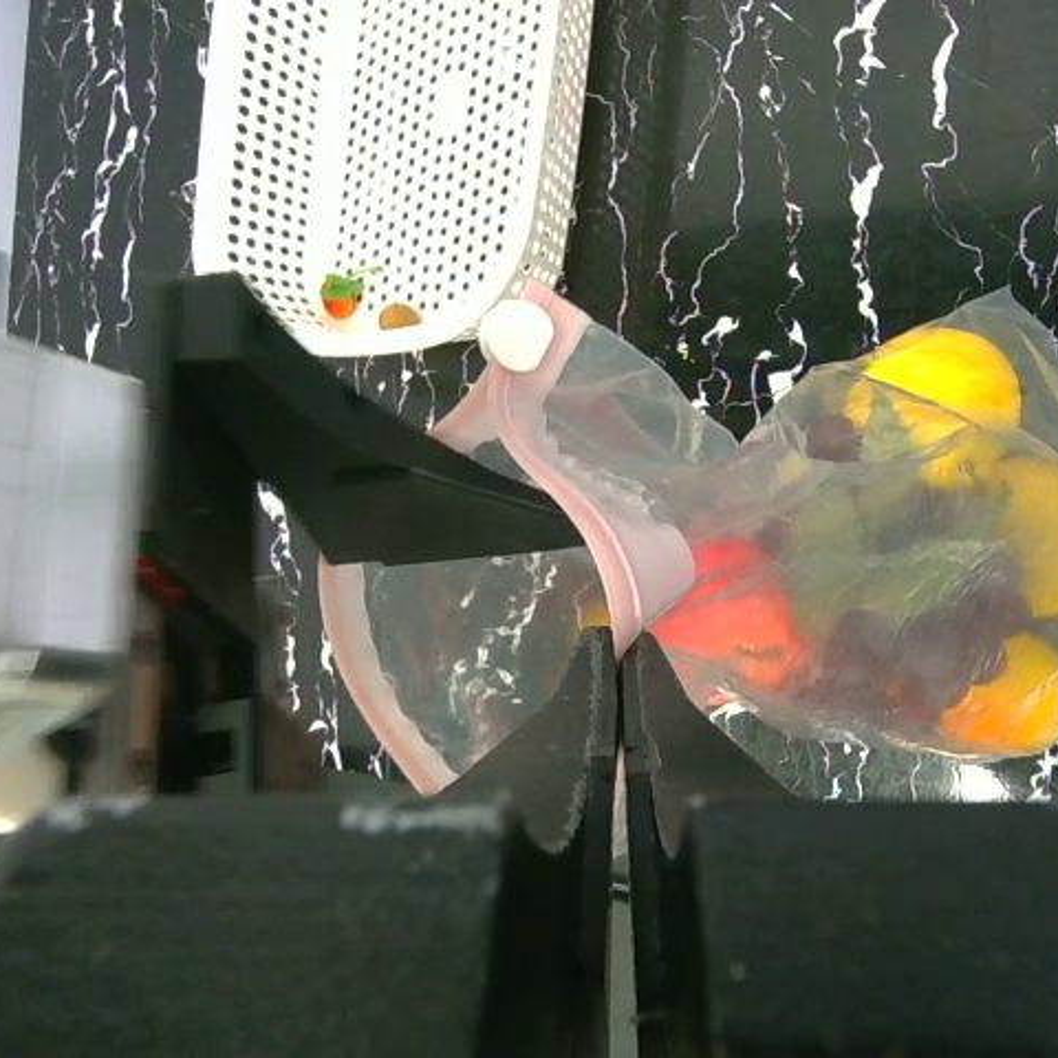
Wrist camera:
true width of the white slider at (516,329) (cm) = 1.5
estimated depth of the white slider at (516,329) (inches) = 7.3
